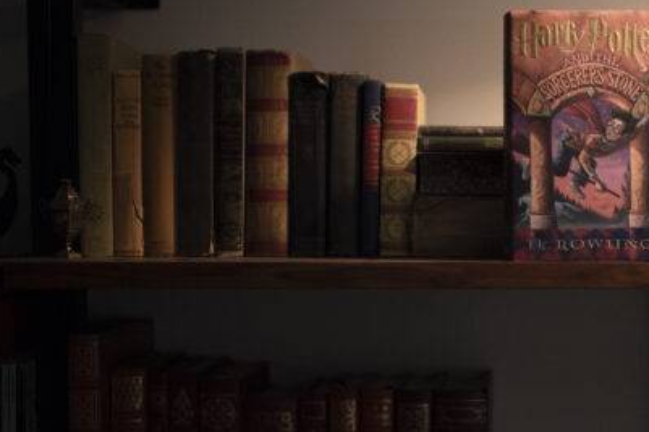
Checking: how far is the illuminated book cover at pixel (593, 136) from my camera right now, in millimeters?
Maybe 1283 millimeters.
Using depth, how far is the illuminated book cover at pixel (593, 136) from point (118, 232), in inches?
The distance is about 18.2 inches.
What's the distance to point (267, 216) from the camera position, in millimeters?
Approximately 1345 millimeters.
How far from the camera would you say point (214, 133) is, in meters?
It's 1.345 meters away.
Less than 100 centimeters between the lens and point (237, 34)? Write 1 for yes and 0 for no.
0
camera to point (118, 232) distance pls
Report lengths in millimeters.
1354 millimeters, roughly.
